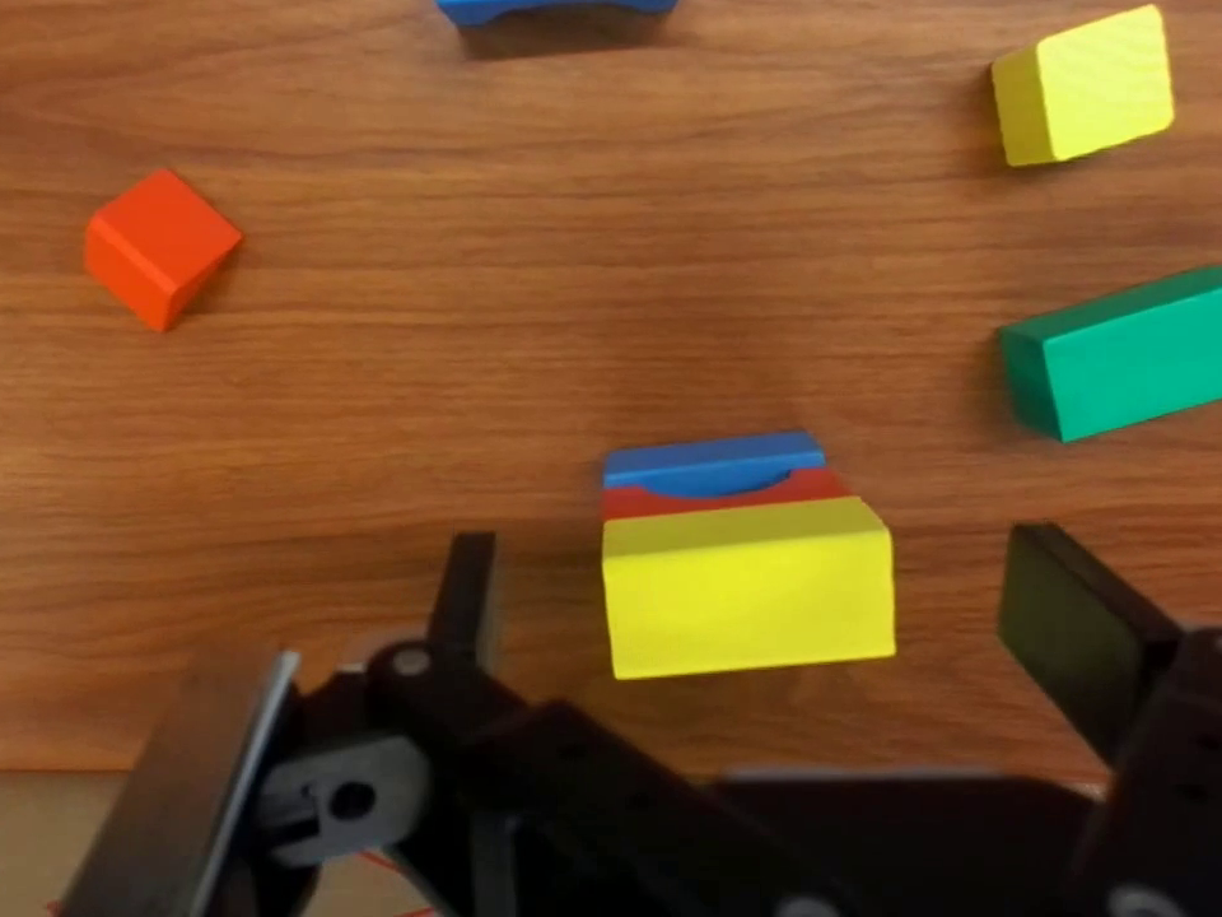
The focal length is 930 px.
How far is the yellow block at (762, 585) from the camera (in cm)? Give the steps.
True span ≈ 5.8 cm
Edges: (605, 600), (891, 574)
Span in the image = √((891 − 605)² + (600 − 574)²) = 287 px
Distance from the camera = focal length × true span / span in the image = 930 × 5.8 / 287 = 18.8 cm
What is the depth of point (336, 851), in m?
0.114
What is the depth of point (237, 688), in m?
0.105
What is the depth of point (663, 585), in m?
0.193
